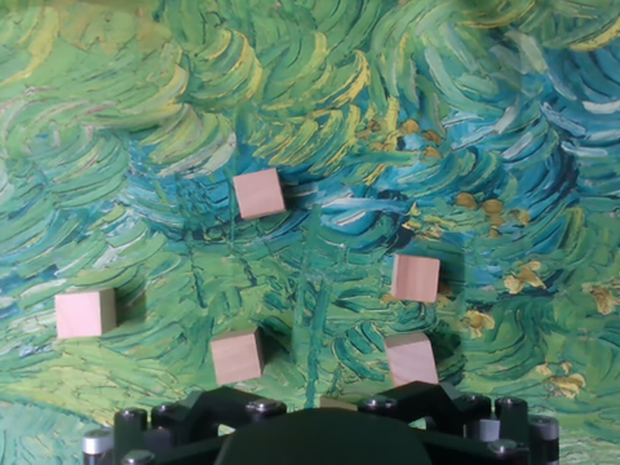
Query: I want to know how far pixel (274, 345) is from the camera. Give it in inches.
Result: 16.7 in
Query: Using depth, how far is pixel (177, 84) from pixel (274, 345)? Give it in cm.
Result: 20.1 cm
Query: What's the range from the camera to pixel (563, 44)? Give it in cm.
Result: 42.0 cm
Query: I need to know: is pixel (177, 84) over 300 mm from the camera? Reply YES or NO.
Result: YES
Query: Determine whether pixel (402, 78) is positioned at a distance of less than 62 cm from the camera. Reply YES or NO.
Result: YES
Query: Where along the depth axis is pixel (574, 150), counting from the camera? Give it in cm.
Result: 42.0 cm
